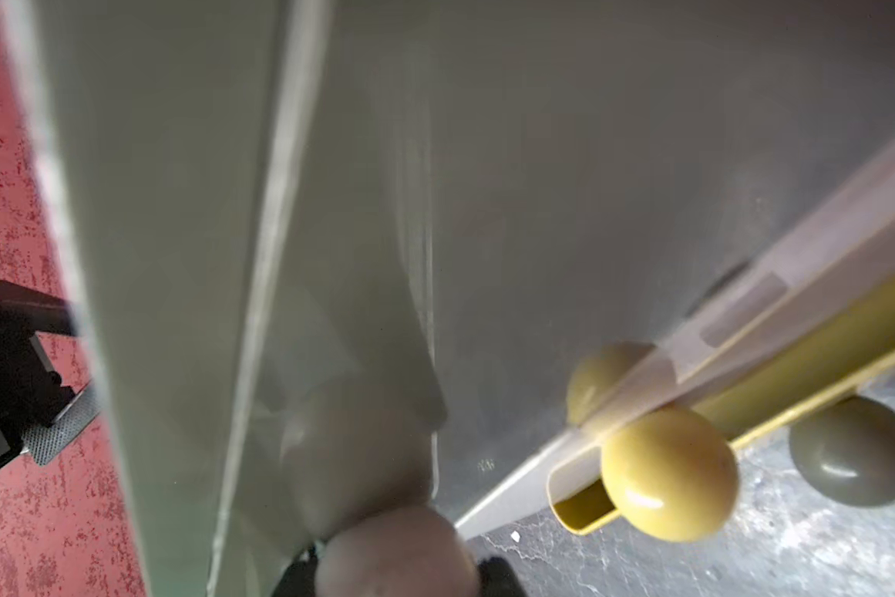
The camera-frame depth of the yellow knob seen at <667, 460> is 11 cm.
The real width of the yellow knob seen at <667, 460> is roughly 3 cm.
